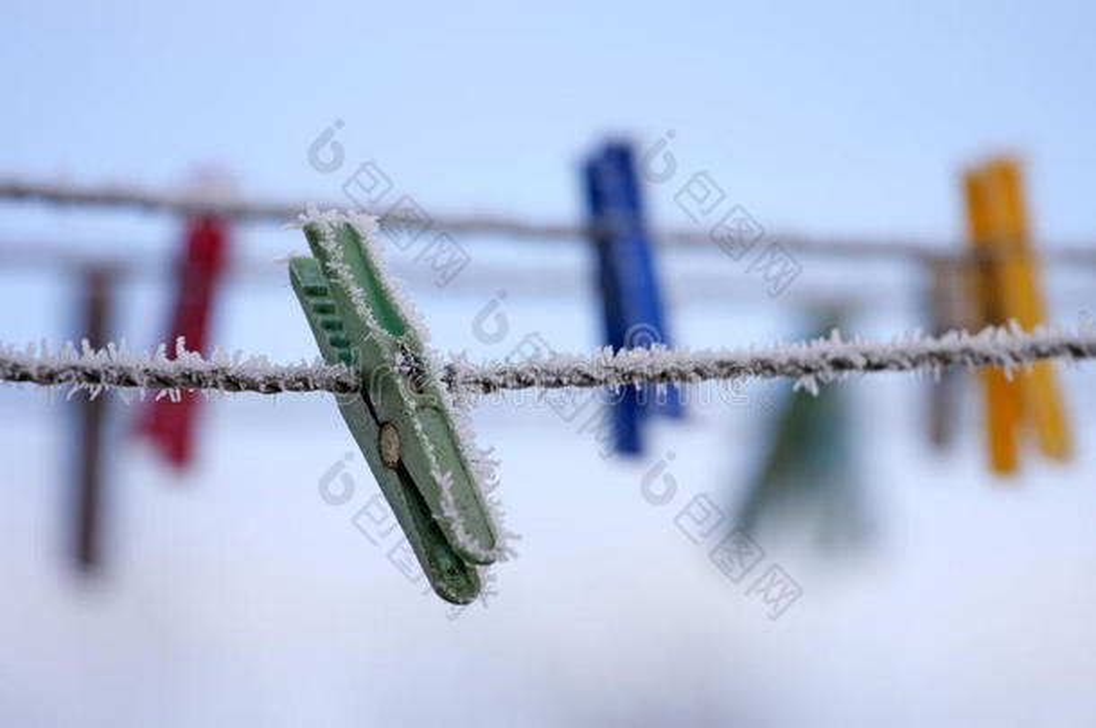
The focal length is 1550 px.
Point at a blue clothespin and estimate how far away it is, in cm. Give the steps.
Pixel: (626, 283)
Edge pixels: (608, 142), (640, 452)
Size in the image = √((640 - 608)² + (452 - 142)²) = 312 px
True size ≈ 7.7 cm
Distance from the camera = focal length · true size / size in the image = 1550 · 7.7 / 312 = 38.3 cm
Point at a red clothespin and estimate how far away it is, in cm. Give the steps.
Pixel: (191, 329)
Edge pixels: (167, 461), (211, 216)
Size in the image = √((211 - 167)² + (461 - 216)²) = 249 px
True size ≈ 6.7 cm
Distance from the camera = focal length · true size / size in the image = 1550 · 6.7 / 249 = 41.7 cm
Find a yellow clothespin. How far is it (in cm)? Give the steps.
Pixel: (1005, 306)
Edge pixels: (990, 162), (1016, 464)
Size in the image = √((1016 - 990)² + (464 - 162)²) = 303 px
True size ≈ 8.3 cm
Distance from the camera = focal length · true size / size in the image = 1550 · 8.3 / 303 = 42.5 cm
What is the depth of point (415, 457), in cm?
22.9
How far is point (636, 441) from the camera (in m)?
0.380
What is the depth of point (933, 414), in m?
0.428
